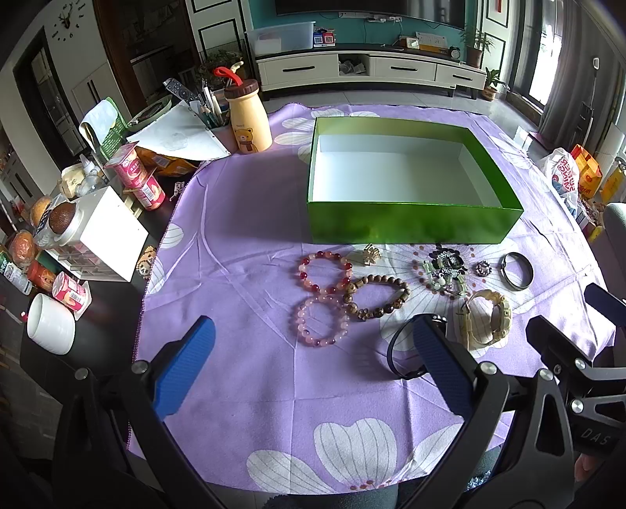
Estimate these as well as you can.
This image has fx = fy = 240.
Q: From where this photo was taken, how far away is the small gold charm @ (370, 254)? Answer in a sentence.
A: I'd estimate 0.270 m.
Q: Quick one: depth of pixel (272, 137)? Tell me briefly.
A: 0.466 m or so.
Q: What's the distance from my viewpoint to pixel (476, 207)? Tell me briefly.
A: Looks like 0.220 m.
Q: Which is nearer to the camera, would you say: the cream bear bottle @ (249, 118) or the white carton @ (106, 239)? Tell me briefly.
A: The white carton.
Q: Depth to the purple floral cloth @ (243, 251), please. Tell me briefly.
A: Looks like 0.304 m.
